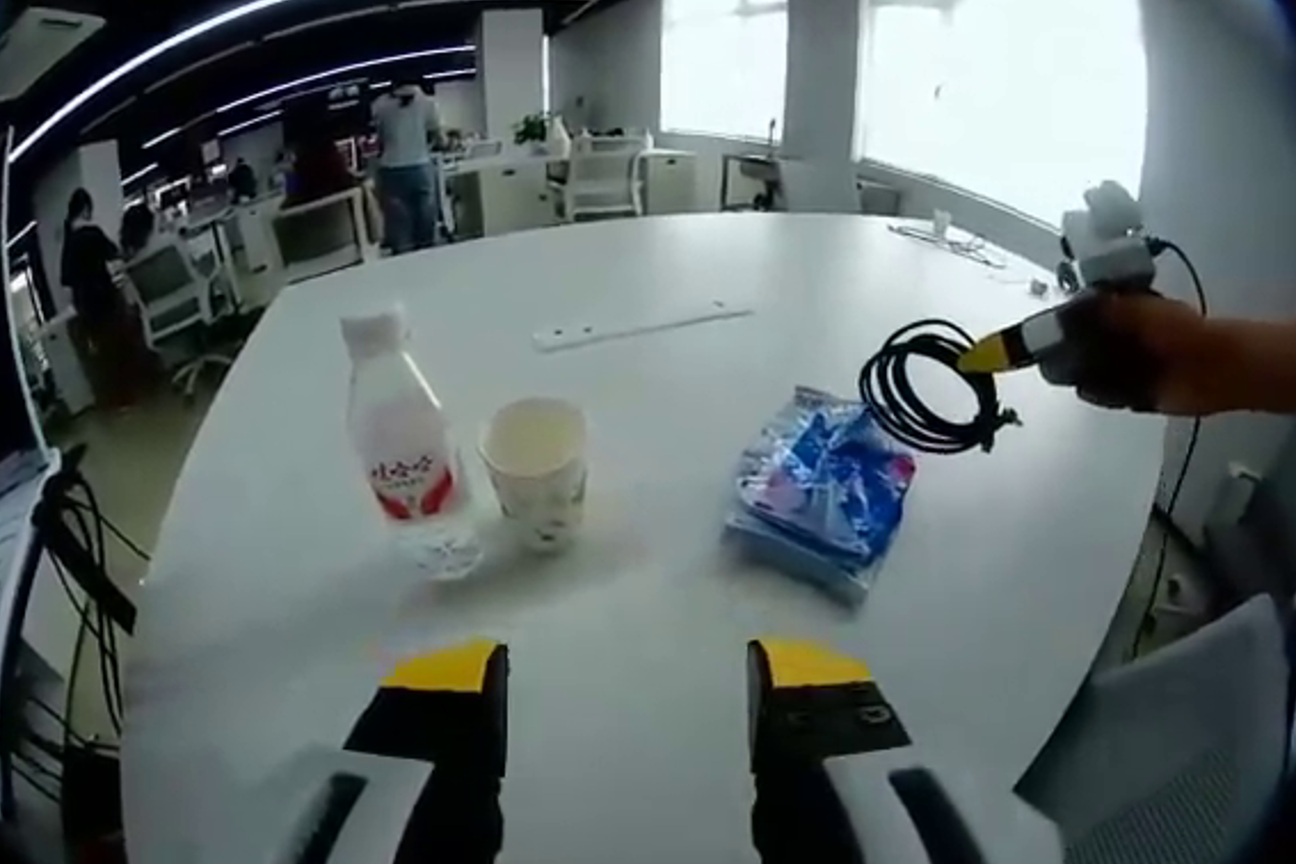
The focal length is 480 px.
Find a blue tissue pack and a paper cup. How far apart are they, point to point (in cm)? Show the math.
Blue tissue pack: at (826, 478), depth ~ 30.9 cm
Paper cup: at (531, 449), depth ~ 30.5 cm
Offset in the image plane ~ 19.8 cm
Depth offset = 30.9 - 30.5 = 0.4 cm
Distance = sqrt(offset in the image plane**2 + depth offset**2) = sqrt(19.8**2 + 0.4**2) = 19.8 cm
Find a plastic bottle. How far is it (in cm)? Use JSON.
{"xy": [403, 444], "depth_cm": 21.6}
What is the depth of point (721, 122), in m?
3.499
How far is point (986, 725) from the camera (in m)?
0.183
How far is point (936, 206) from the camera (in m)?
2.075
